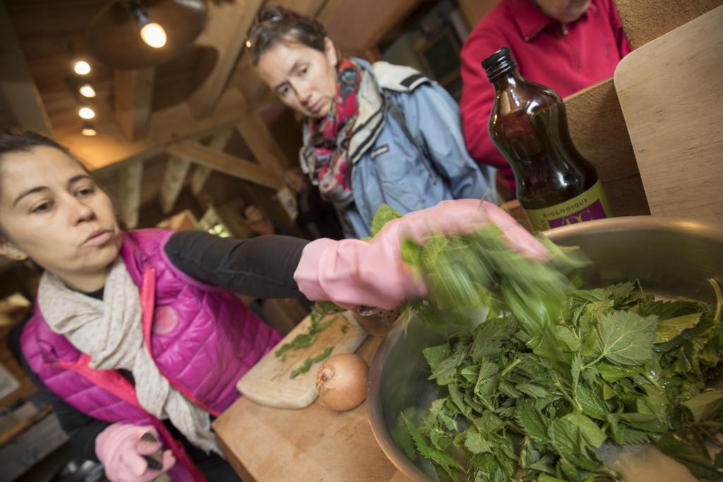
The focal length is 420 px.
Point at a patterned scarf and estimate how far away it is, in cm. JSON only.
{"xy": [335, 138], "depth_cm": 100.5}
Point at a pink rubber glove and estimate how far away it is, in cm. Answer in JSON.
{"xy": [385, 262], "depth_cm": 39.6}
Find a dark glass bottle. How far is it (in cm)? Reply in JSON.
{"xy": [541, 149], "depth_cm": 50.9}
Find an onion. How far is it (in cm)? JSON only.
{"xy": [342, 382], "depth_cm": 52.0}
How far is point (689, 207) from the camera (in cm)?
43.8
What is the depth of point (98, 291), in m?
0.774
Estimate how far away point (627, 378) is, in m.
0.375
